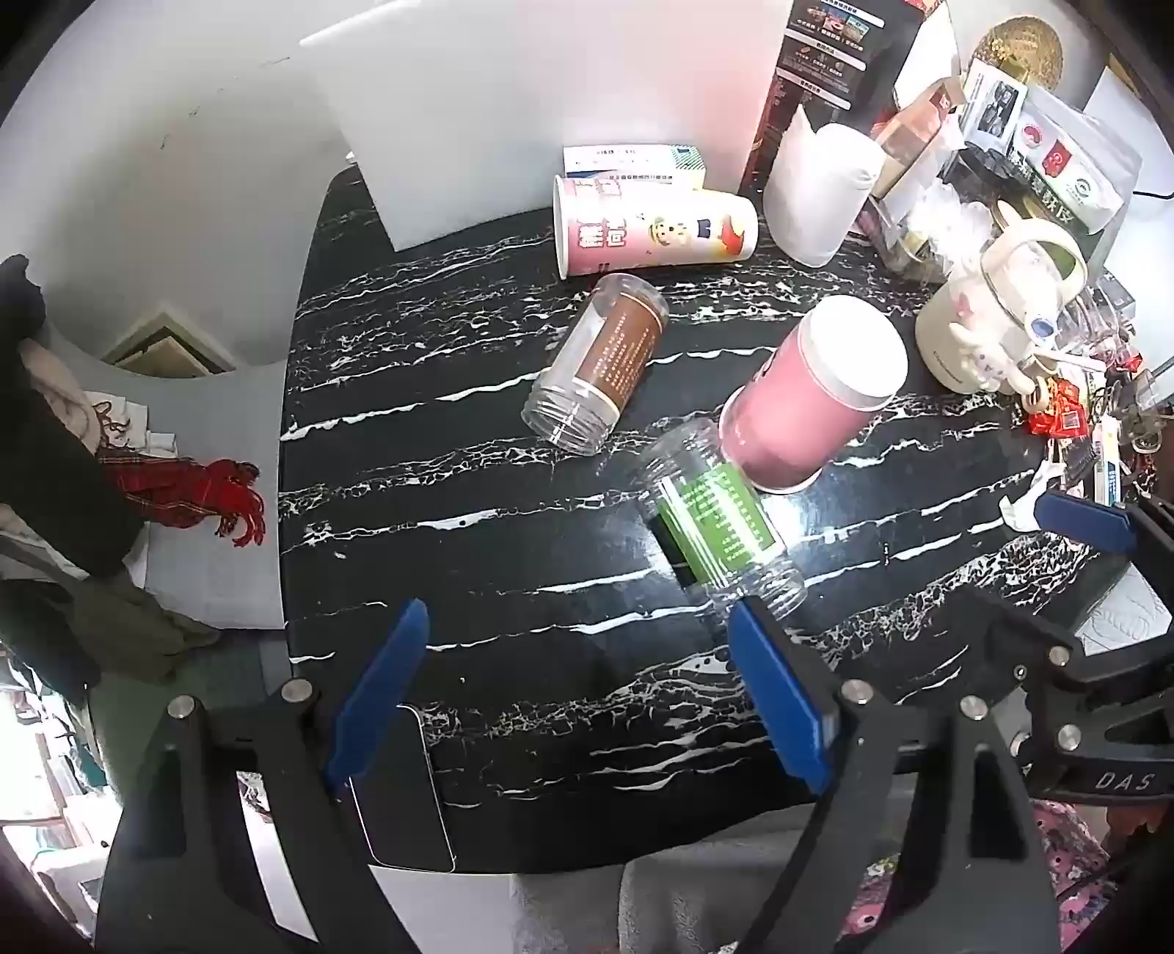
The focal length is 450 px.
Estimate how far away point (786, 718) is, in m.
0.076
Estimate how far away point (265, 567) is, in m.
0.593
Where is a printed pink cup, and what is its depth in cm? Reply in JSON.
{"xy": [609, 223], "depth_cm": 29.7}
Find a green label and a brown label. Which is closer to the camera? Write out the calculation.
Green label: pixel (715, 518), depth ≈ 24.6 cm
Brown label: pixel (617, 356), depth ≈ 27.5 cm
Compare the depths: 24.6 < 27.5
Answer: green label
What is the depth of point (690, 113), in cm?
28.4
